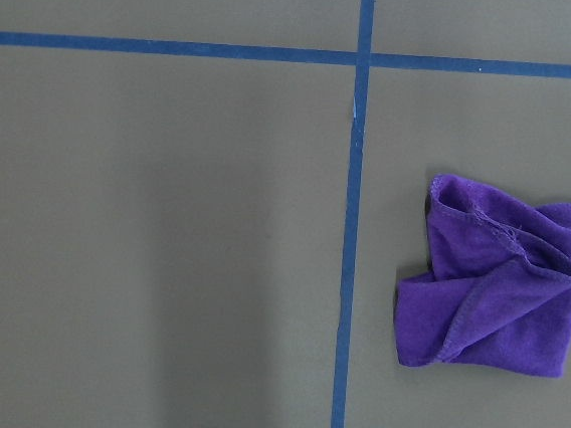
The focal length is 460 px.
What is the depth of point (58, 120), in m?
0.35
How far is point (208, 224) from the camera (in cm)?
35.5
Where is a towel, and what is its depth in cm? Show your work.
Position in the image: (497, 302)
Edge pixels: (474, 363), (512, 197)
Size in the image = √((512 − 474)² + (363 − 197)²) = 170 px
Actual size ≈ 12.3 cm
Distance = focal length × actual size / size in the image = 460 × 12.3 / 170 = 33.3 cm
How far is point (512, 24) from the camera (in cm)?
34.7
